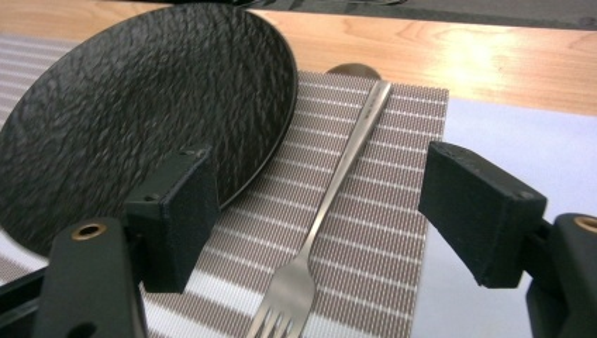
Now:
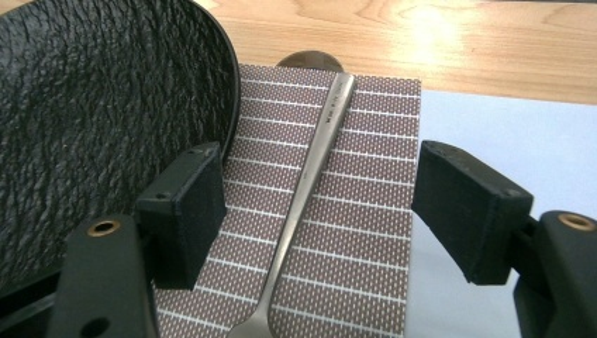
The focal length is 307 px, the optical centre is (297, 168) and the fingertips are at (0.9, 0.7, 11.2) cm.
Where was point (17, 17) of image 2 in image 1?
[125, 27]
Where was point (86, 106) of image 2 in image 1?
[172, 96]
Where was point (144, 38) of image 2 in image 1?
[221, 46]
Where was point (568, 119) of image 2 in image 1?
[579, 128]
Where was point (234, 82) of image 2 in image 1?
[293, 82]
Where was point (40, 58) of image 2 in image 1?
[139, 58]
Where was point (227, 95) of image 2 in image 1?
[286, 91]
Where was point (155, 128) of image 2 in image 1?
[225, 115]
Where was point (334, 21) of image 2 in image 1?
[377, 40]
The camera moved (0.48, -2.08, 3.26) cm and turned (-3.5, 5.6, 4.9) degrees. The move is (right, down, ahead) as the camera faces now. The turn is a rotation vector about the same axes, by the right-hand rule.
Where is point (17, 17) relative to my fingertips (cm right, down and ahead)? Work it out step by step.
Same point in image 1: (125, 27)
Lens distortion: small
With the camera's turn undone = (125, 27) rotated by (3.5, -5.6, -4.9) degrees = (63, 12)
Disparity in x = 63 - 17 = 46 px
Pixels from centre = 63 - 297 = -234 px
Depth = (focal length * move right - pixels from centre * move ahead) / disparity = (307 * 0.48 - (-234) * 3.26) / 46 = (147.36 - (-762.84)) / 46 = 910.2 / 46 = 19.8 cm
Right of the camera ≈ -18.2 cm
Down from the camera ≈ -9.8 cm
Offset = (right, down, depth) - fingertips = (-18.2, -9.8, 19.8) - (0.9, 0.7, 11.2) = (-19.1, -10.5, 8.6) cm
If I closed now, would that point be between the fingertips? no
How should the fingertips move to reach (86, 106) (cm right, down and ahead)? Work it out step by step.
Same point in image 1: (172, 96)
Lens distortion: small
With the camera's turn undone = (172, 96) rotated by (3.5, -5.6, -4.9) degrees = (126, 85)
Disparity in x = 126 - 86 = 40 px
Pixels from centre = 126 - 297 = -171 px
Depth = (focal length * move right - pixels from centre * move ahead) / disparity = (307 * 0.48 - (-171) * 3.26) / 40 = (147.36 - (-557.46)) / 40 = 704.82 / 40 = 17.6 cm
Right of the camera = (x - centre x) * depth / focal length = (86 - 297) * 17.6 / 307 = -12.1 cm
Down from the camera = (y - centre y) * depth / focal length = (106 - 168) * 17.6 / 307 = -3.6 cm
Offset = (right, down, depth) - fingertips = (-12.1, -3.6, 17.6) - (0.9, 0.7, 11.2) = (-13.0, -4.3, 6.4) cm
If I closed now, would that point be between the fingertips? no
